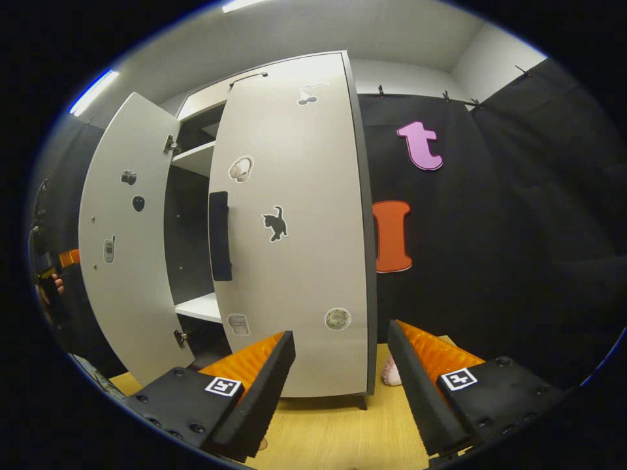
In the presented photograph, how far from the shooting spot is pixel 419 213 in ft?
2.476

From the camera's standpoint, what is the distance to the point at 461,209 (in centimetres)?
71.1

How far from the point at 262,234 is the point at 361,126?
291 mm

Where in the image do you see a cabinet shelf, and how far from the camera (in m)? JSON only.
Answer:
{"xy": [198, 307], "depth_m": 0.471}

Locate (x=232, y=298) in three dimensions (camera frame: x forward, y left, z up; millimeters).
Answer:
(356, 154, -134)

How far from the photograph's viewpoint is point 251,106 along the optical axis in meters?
0.376

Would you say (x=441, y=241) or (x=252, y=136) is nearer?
(x=252, y=136)

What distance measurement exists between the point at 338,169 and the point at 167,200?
46.7 cm

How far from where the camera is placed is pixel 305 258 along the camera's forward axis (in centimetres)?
33.9

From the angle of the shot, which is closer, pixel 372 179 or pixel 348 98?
pixel 348 98

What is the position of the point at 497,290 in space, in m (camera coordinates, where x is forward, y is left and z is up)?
(0.632, -0.817, -0.283)

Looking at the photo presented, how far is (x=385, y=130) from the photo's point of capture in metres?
0.789

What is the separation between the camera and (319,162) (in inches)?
13.53

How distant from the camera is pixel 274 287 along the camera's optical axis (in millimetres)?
344

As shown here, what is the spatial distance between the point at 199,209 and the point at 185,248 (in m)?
0.157

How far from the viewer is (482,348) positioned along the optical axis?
2.046ft

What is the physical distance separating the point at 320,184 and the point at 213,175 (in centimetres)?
22.1

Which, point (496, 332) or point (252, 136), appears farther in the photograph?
point (496, 332)
